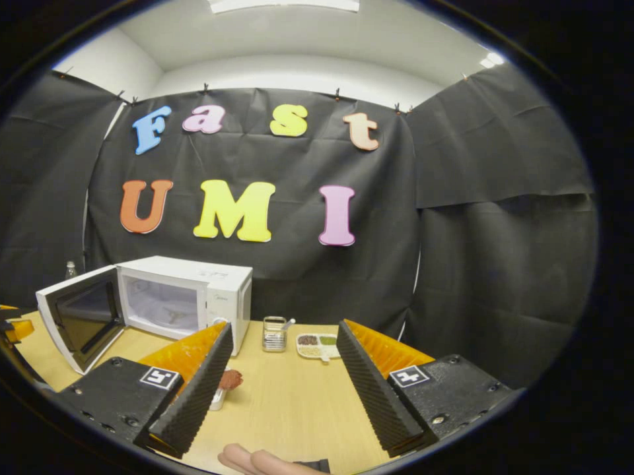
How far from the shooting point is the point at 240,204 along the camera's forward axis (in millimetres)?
923

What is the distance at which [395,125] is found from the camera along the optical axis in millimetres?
1079

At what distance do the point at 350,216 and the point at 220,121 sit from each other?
0.889 metres

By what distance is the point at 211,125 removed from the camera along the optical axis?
2.905 feet

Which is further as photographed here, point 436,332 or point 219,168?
point 219,168

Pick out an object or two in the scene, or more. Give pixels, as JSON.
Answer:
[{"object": "door", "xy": [81, 316]}]

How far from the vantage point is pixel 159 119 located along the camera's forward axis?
79.1 centimetres

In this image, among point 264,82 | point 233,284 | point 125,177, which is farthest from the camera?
point 264,82

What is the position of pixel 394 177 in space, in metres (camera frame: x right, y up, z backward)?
(0.425, 0.356, -1.050)

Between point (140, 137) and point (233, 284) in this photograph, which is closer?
point (233, 284)

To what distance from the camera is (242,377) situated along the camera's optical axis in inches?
15.94

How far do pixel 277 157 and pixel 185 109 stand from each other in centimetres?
67.1

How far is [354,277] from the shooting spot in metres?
0.989

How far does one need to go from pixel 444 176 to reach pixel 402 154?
32.9 centimetres

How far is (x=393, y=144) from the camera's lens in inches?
41.71

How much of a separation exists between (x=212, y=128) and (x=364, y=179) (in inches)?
33.22

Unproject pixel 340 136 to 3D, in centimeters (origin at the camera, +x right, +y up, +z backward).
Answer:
(14.9, 61.5, -103.1)

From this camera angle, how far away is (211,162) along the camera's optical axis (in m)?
0.893
